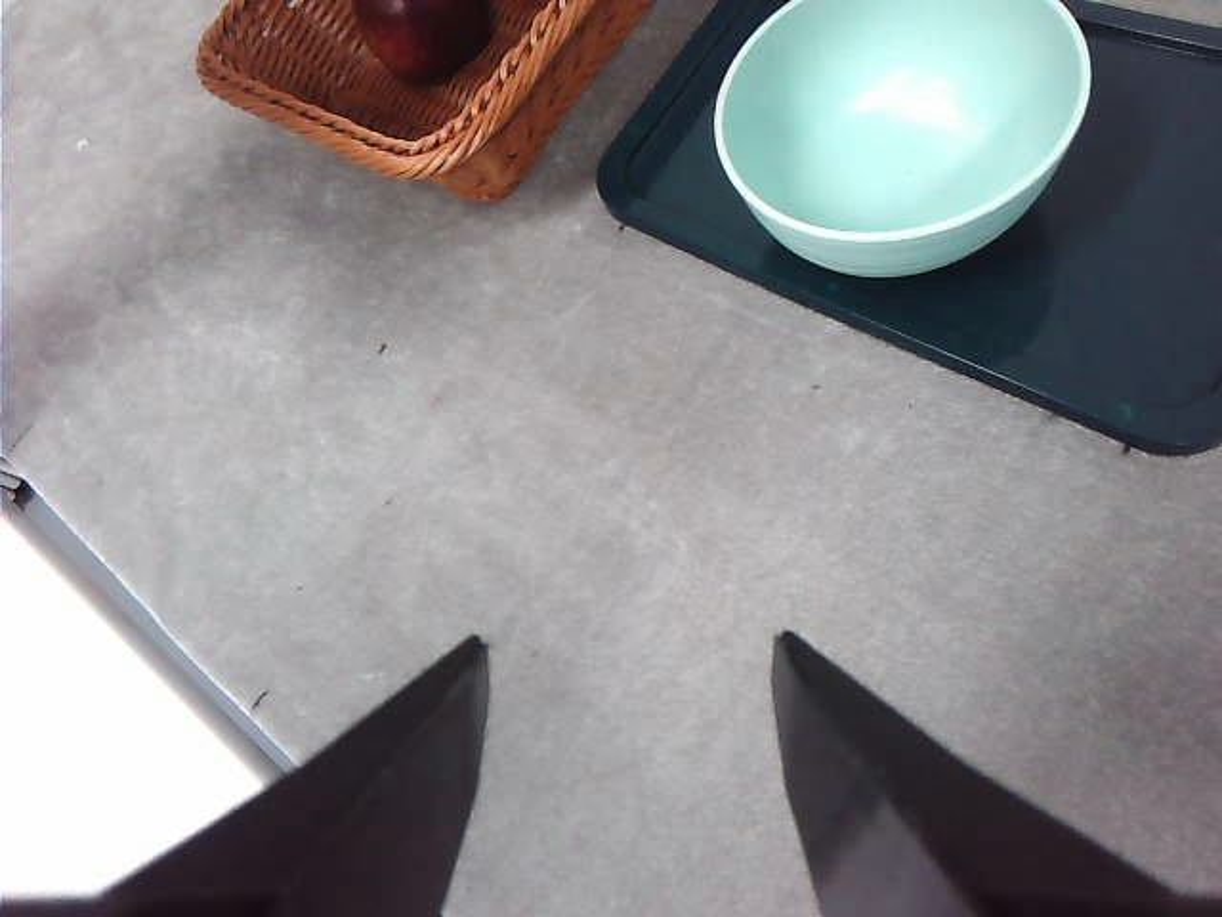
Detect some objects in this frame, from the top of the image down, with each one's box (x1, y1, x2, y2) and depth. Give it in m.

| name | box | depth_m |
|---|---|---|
| mint green bowl | [714, 0, 1090, 277] | 0.348 |
| brown wicker basket | [197, 0, 651, 201] | 0.447 |
| black tray | [600, 0, 1222, 453] | 0.297 |

